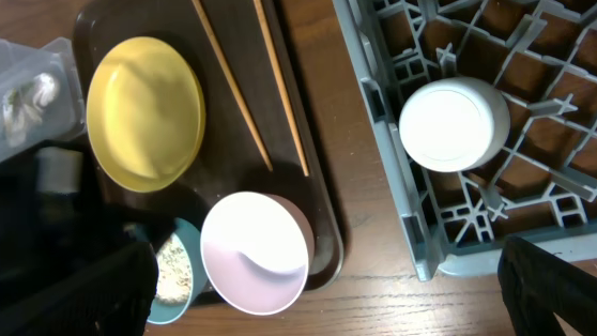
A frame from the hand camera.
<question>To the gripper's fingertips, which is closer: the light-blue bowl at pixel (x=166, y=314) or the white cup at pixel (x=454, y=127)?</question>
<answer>white cup</answer>
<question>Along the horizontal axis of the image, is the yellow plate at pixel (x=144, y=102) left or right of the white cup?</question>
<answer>left</answer>
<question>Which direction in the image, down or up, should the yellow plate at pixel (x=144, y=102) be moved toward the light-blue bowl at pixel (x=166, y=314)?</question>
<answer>down</answer>
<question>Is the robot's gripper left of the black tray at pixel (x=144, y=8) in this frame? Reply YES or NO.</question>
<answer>NO</answer>
